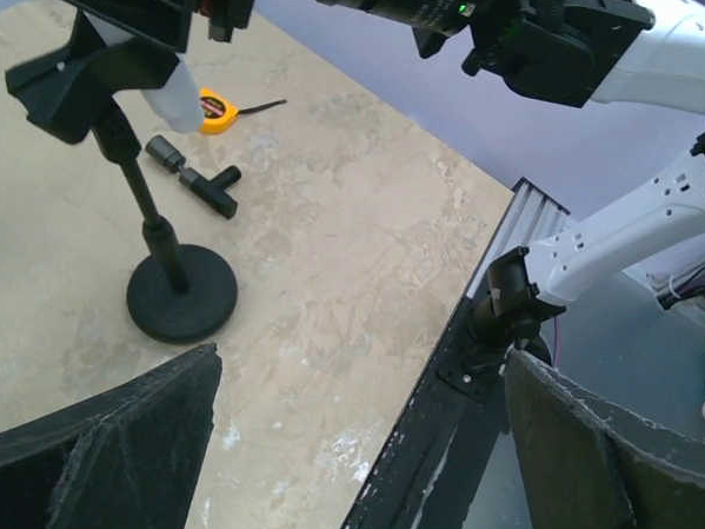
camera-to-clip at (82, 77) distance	0.267 metres
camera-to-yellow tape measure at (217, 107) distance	0.688 metres
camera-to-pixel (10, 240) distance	0.544 metres
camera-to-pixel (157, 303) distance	0.526 metres
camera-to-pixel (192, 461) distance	0.128 metres
